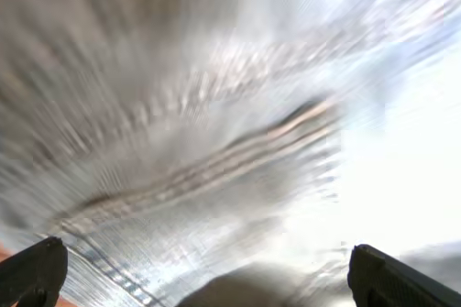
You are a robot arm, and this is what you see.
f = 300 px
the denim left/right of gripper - left
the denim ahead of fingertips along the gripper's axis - 3.7 centimetres
